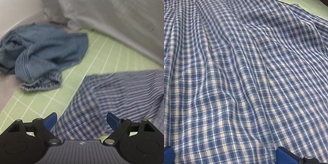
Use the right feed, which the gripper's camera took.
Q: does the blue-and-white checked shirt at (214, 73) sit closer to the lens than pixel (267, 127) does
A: no
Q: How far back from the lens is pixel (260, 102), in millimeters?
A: roughly 164 millimeters
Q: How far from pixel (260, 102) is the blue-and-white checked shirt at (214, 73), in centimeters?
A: roughly 6.2 centimeters
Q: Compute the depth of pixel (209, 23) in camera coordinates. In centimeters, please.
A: roughly 24.7 centimeters
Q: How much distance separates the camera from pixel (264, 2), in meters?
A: roughly 0.273 meters
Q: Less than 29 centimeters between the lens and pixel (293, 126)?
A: yes
